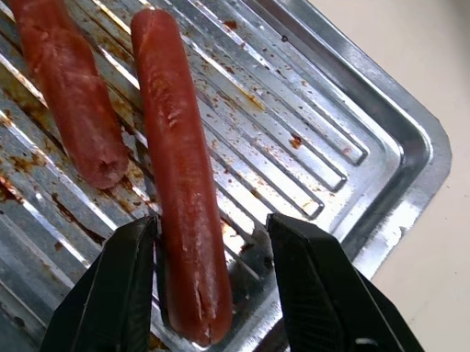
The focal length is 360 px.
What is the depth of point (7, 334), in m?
0.096
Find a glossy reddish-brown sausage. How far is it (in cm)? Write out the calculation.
Pixel: (180, 174)
Endpoints: (160, 9), (204, 345)
Apparent size = √((204 - 160)² + (345 - 9)²) = 339 px
Actual size ≈ 10.3 cm
Depth = focal length × actual size / apparent size = 360 × 10.3 / 339 = 10.9 cm
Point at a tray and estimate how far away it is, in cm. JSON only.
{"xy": [385, 174], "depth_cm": 13.1}
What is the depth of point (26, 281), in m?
0.104
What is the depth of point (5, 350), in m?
0.095
